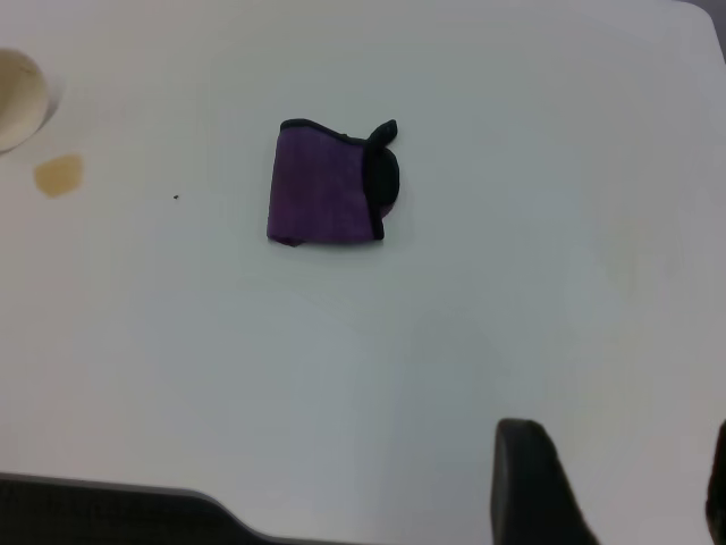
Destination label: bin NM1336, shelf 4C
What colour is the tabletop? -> The tabletop is white.
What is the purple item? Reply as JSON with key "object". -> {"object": "folded cloth"}
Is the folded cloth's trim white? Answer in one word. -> Black
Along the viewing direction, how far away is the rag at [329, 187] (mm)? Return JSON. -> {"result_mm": 576}
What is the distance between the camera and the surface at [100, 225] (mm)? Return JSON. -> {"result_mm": 577}
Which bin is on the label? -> Bin NM1336
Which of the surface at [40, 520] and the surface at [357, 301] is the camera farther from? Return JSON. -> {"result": "surface at [357, 301]"}
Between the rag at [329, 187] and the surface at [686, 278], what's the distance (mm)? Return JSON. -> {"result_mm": 300}
